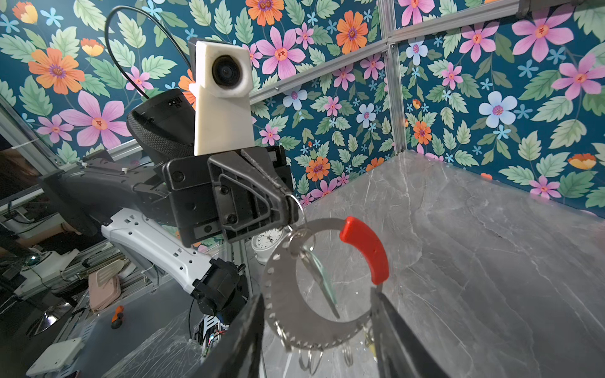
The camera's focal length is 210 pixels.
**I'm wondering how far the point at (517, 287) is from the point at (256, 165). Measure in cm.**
50.5 cm

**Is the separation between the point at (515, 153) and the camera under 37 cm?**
no

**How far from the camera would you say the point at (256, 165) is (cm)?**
15.2 cm

